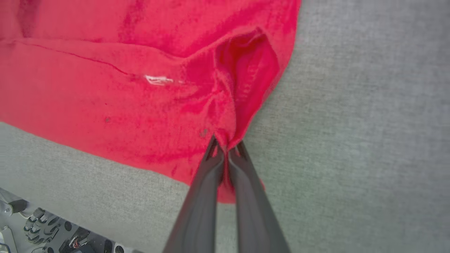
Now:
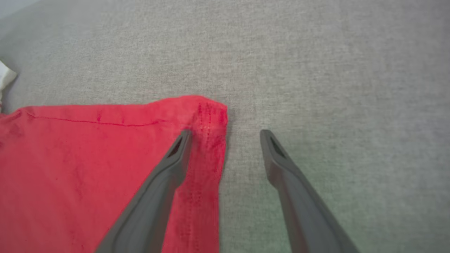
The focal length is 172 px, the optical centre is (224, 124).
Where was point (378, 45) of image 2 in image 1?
out of view
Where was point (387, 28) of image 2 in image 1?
out of view
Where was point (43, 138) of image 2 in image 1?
out of view
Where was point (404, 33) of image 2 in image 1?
out of view
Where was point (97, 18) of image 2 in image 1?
out of view
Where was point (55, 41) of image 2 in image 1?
out of view
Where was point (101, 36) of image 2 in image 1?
out of view
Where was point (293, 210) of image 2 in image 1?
on the gripper
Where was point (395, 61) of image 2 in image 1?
out of view
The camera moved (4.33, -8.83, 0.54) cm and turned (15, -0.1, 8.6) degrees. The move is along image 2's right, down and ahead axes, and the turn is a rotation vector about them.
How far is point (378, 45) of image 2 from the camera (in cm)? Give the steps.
In image 1: out of view, so can't triangulate
Depth ~ 11.3 cm
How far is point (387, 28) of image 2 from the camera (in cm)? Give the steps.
In image 1: out of view, so can't triangulate
Depth ~ 11.4 cm
